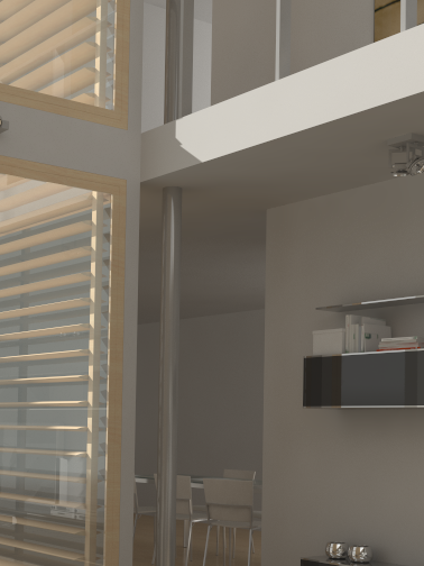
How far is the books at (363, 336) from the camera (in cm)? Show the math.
Endpoints: (359, 315), (359, 352)
Actual span ≈ 21.5 cm
Span in the image = 352 − 315 = 37 px
Focal length ≈ 990 px
Distance from the camera = focal length × actual span ÷ span in the image = 990 × 21.5 ÷ 37 = 575.3 cm
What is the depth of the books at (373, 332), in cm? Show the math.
Endpoints: (374, 318), (374, 351)
Actual span ≈ 19.3 cm
Span in the image = 351 − 318 = 33 px
Distance from the camera = focal length × actual span ÷ span in the image = 990 × 19.3 ÷ 33 = 579.0 cm
